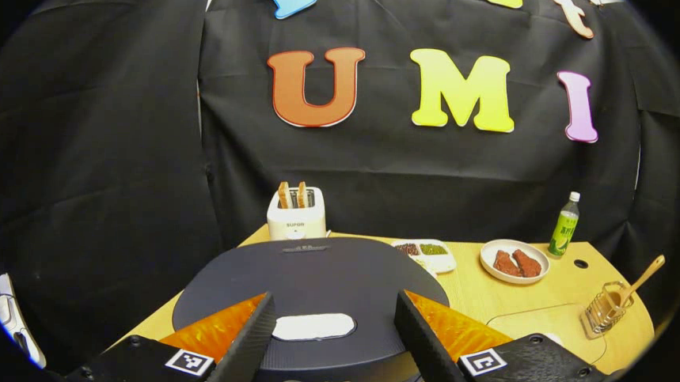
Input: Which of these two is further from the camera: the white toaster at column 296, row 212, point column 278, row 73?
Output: point column 278, row 73
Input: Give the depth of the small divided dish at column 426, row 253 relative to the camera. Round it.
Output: 62 centimeters
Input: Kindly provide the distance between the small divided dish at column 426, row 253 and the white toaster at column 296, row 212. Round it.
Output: 36 centimeters
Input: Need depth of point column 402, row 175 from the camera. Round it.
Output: 79 centimeters
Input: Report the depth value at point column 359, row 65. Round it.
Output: 73 centimeters
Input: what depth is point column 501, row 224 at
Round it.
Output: 76 centimeters
